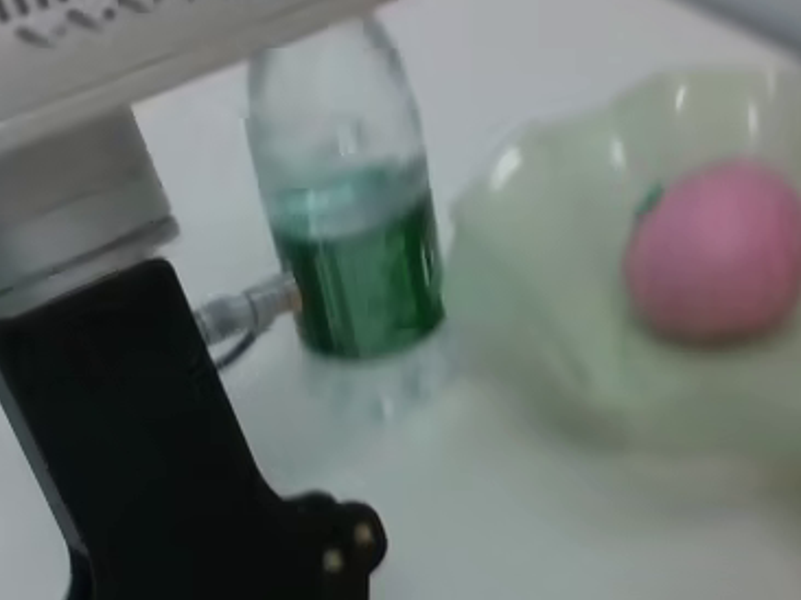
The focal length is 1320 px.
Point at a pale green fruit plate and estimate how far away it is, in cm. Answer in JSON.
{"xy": [723, 390], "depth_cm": 47.4}
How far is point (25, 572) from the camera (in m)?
0.475
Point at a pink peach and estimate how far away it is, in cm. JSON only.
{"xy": [716, 248], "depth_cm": 46.3}
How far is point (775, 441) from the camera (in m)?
0.453
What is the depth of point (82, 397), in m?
0.259
